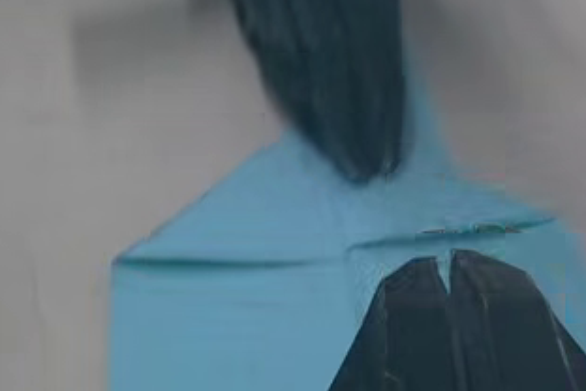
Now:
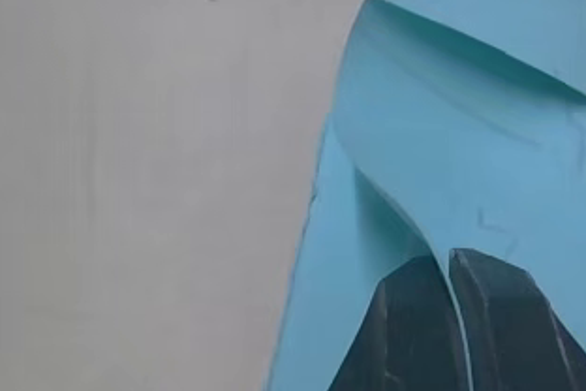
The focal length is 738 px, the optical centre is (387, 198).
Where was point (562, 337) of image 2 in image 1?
on the gripper
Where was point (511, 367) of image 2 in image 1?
on the gripper
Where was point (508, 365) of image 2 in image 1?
on the gripper
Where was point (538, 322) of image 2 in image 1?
on the gripper
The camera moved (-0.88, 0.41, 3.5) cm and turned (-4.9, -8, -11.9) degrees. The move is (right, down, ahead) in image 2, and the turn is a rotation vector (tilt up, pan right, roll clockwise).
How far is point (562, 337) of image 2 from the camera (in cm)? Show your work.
Same point in image 1: it moves with the camera, so can't triangulate
Depth: about 7.4 cm
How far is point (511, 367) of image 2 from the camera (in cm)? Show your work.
Same point in image 1: it moves with the camera, so can't triangulate
Depth: about 6.8 cm
